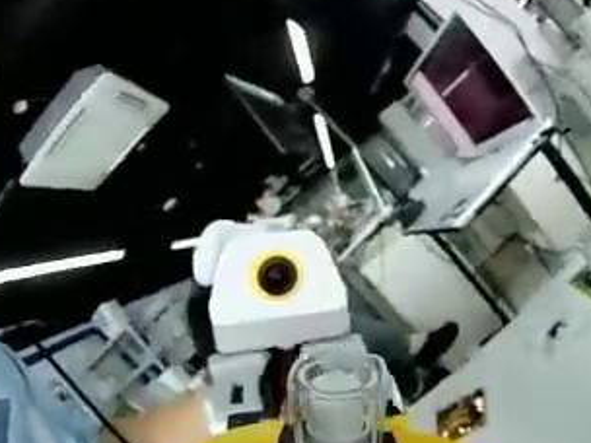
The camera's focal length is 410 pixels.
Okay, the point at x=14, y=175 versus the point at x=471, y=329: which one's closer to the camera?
The point at x=471, y=329.

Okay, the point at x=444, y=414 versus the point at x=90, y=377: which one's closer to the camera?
The point at x=444, y=414.

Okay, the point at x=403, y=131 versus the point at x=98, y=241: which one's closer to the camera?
The point at x=98, y=241.

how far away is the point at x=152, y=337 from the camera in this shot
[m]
5.05 metres.

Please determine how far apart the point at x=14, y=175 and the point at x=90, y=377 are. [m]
3.28 metres.

